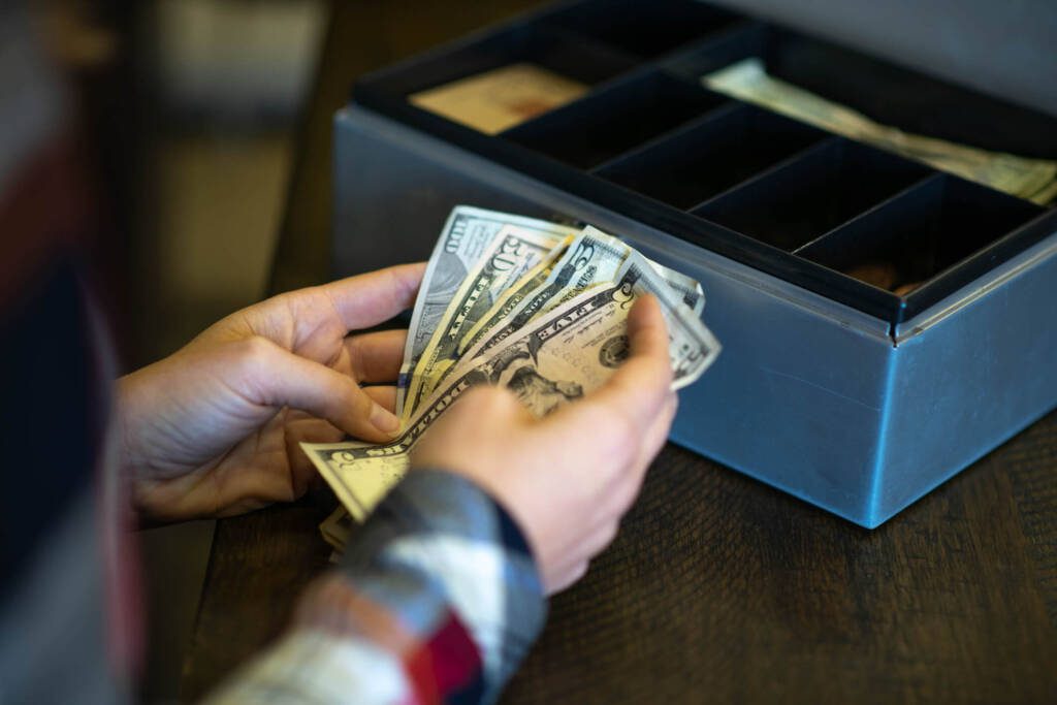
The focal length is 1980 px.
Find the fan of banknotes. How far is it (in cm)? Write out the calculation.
Location: (514, 337)
Edge pixels: (311, 456), (644, 257)
Apparent size = √((644 - 311)² + (456 - 257)²) = 388 px
Actual size ≈ 15.0 cm
Distance = focal length × actual size / apparent size = 1980 × 15.0 / 388 = 76.5 cm
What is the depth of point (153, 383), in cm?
73.3
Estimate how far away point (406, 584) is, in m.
0.62
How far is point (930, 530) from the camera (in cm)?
76.3
